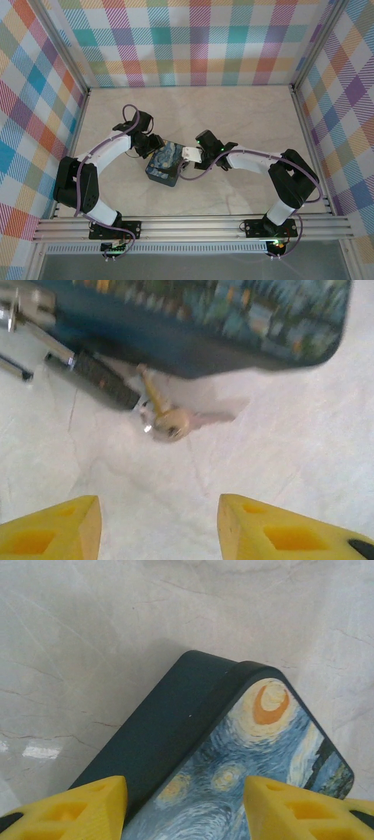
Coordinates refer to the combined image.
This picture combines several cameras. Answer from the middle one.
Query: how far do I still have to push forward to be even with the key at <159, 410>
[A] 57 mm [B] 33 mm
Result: A
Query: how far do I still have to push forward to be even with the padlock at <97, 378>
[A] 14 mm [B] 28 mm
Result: B
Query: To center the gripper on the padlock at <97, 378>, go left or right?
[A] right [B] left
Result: B
